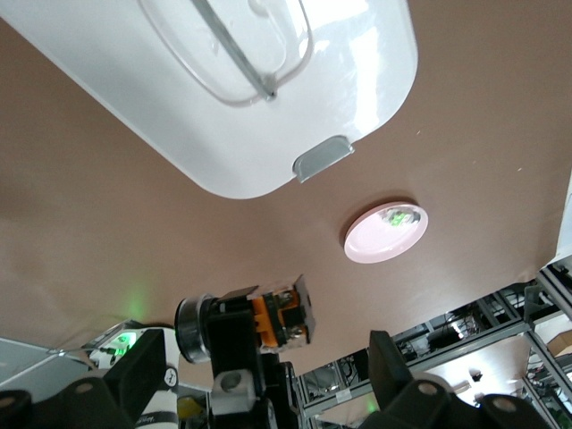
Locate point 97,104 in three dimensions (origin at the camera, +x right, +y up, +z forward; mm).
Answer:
(-228, 137, 410)

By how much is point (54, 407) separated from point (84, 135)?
1.366 feet

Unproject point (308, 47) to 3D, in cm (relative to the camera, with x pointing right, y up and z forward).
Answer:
(1.6, 13.3, 26.9)

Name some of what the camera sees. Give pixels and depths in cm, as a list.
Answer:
- switch (273,323): 21.1 cm

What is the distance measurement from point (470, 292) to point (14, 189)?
47.22 inches

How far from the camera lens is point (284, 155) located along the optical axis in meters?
0.339

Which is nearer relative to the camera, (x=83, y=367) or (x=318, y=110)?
(x=318, y=110)

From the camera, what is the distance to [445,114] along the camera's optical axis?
547 millimetres

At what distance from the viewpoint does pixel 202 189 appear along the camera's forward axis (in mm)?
544

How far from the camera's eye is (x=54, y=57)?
234 millimetres

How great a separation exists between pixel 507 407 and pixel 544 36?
58.1cm

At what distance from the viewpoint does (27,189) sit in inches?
18.58

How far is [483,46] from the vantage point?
1.551 ft

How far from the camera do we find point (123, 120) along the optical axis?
0.913 ft

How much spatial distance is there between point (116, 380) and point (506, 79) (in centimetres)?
62.5

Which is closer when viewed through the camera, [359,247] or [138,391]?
[138,391]

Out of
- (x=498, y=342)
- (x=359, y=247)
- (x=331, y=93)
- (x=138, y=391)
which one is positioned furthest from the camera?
(x=498, y=342)

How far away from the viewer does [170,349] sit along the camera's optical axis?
80.6cm
